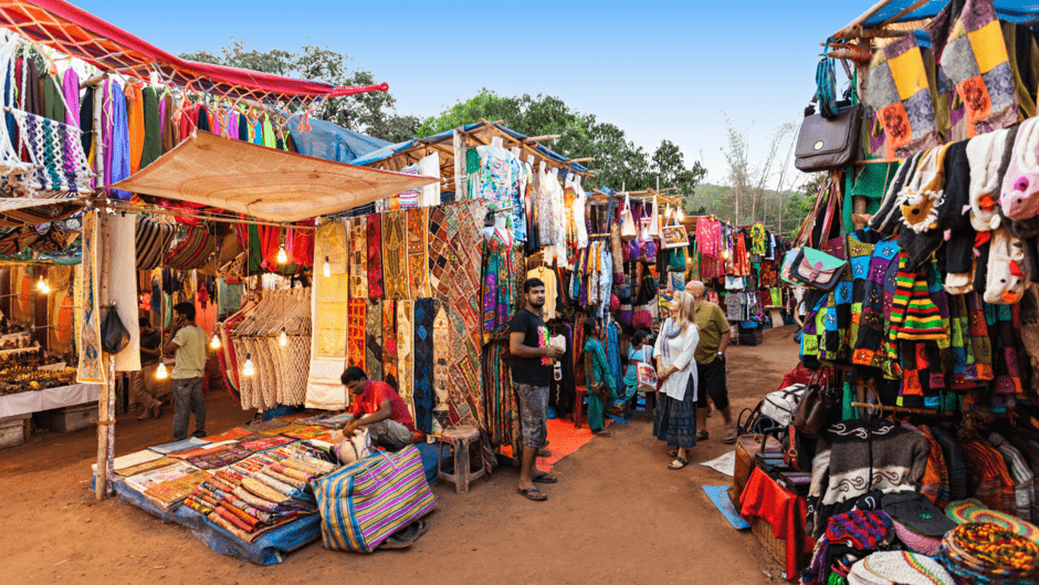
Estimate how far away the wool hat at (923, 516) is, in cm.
270.5
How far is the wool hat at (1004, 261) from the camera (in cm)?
226.4
